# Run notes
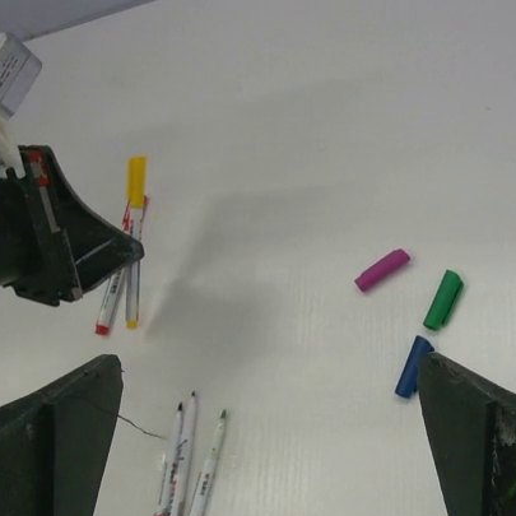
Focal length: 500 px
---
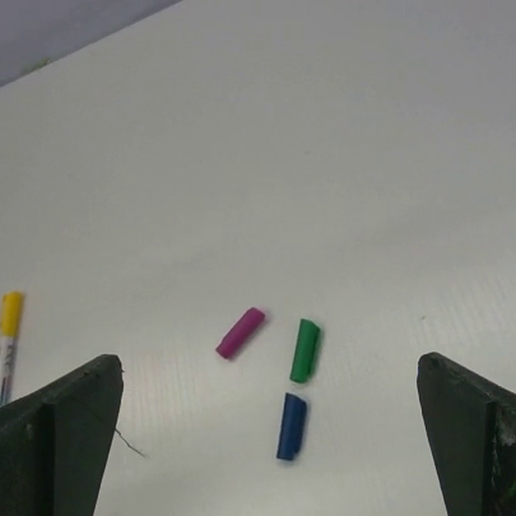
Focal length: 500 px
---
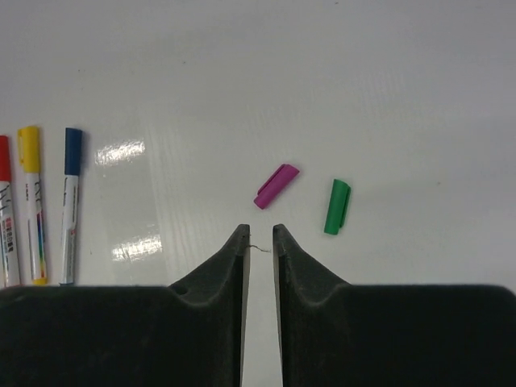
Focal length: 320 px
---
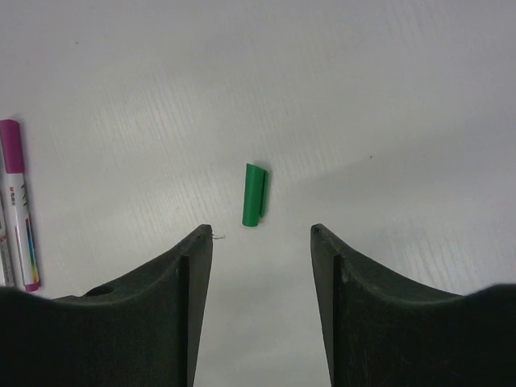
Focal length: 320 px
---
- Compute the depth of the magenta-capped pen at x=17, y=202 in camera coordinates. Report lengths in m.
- 0.252 m
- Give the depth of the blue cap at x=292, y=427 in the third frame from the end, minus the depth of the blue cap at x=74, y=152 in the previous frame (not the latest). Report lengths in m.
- 0.047 m
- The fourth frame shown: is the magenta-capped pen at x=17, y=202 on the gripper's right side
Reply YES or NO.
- NO
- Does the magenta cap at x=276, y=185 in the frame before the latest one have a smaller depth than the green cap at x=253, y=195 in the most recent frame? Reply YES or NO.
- NO
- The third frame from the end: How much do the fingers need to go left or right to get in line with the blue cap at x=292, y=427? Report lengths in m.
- Right by 0.014 m
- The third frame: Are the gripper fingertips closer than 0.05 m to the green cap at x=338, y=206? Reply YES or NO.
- NO
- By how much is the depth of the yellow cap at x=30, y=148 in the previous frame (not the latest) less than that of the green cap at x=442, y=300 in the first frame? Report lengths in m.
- 0.064 m
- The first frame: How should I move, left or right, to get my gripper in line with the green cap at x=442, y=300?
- Right
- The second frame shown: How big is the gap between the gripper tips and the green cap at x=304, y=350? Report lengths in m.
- 0.180 m
